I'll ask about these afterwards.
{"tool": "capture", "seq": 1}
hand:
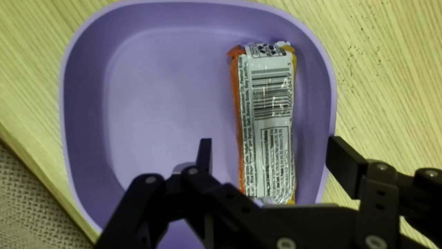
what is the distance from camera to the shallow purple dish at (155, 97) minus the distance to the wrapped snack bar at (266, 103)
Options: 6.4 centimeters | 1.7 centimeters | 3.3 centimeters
3.3 centimeters
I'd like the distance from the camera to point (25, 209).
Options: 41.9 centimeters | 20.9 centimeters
20.9 centimeters
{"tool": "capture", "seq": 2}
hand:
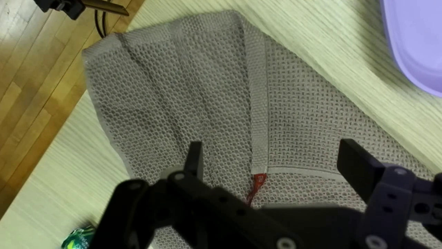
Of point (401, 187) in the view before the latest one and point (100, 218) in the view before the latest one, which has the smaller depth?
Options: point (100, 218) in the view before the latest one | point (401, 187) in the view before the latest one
point (401, 187) in the view before the latest one
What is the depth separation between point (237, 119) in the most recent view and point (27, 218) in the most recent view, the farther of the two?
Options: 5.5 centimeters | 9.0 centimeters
9.0 centimeters
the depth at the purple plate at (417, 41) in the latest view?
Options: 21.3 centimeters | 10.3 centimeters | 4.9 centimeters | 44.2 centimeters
21.3 centimeters
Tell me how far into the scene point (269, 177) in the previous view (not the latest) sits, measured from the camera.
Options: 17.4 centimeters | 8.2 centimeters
17.4 centimeters
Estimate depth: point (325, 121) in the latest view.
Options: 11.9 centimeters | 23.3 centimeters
23.3 centimeters
